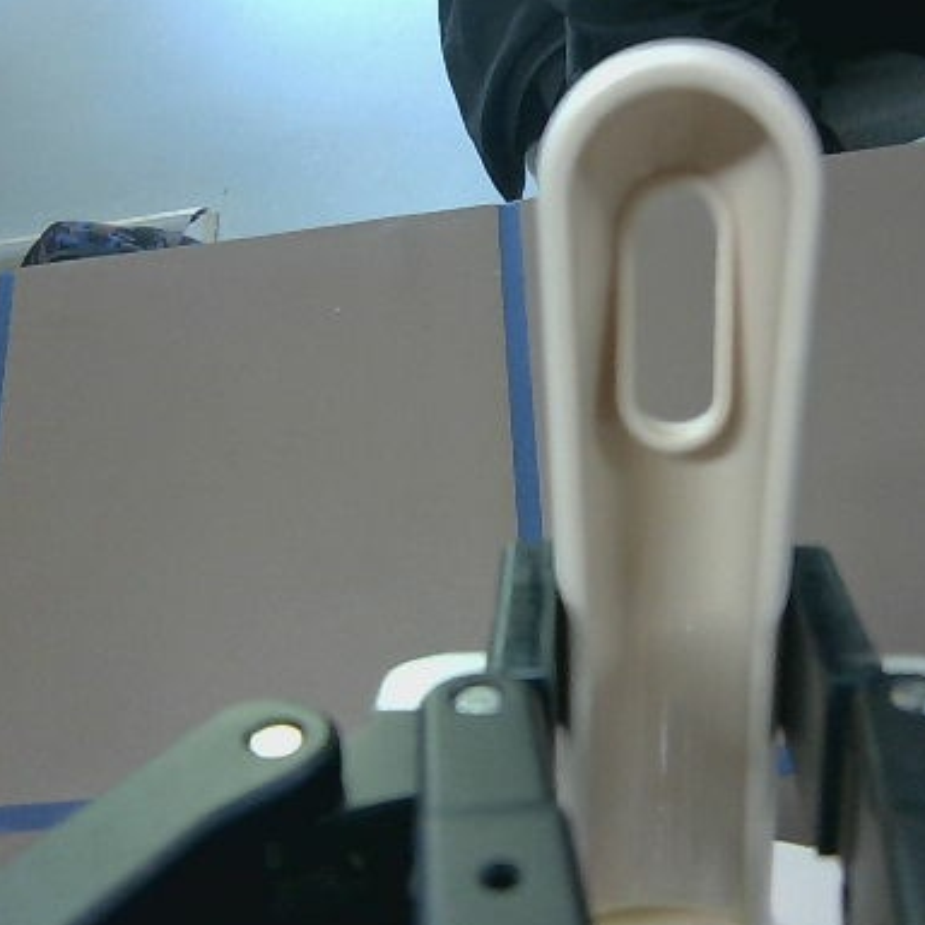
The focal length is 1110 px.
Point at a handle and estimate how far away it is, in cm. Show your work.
Pixel: (670, 507)
Endpoints: (550, 491), (791, 491)
Span in the image = 791 - 550 = 241 px
Actual span: about 3.0 cm
Depth = focal length * actual span / span in the image = 1110 * 3.0 / 241 = 13.8 cm
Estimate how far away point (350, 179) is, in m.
1.350
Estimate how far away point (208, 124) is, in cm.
142.5
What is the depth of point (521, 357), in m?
0.456
